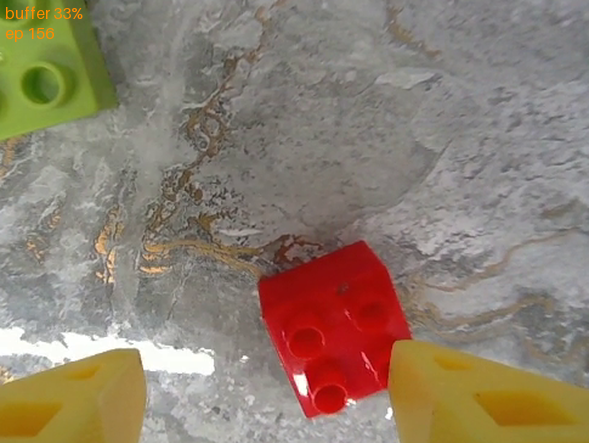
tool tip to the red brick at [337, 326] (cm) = 2.6
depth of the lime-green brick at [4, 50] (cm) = 9.3
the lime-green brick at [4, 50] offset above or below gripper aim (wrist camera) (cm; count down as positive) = -5.6
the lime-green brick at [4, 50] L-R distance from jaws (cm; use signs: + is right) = -5.2
